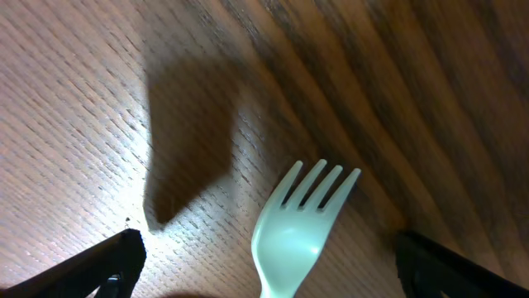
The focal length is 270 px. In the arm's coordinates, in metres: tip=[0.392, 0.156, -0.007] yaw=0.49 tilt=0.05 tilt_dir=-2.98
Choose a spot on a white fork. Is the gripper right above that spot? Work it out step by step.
White fork: at (293, 226)
Going straight down, the gripper lands at: (264, 244)
Gap right in the image ≈ 0.009 m
Gap up in the image ≈ 0.009 m
Image right, in the arm's axes = (cos(yaw), sin(yaw)) = (cos(0.49), sin(0.49)) = (0.882, 0.471)
Image up, in the arm's axes = (-sin(yaw), cos(yaw)) = (-0.471, 0.882)
Move = gap right × image right + gap up × image up = 0.009 × (0.882, 0.471) + 0.009 × (-0.471, 0.882) = (0.004, 0.012) m
Goal = tip + move = (0.392, 0.156) + (0.004, 0.012) = (0.396, 0.168) m
Distance to move = √(0.004² + 0.012²) = 0.013 m
Lined up (within 0.02 m)? 0.013 < 0.02, so yes
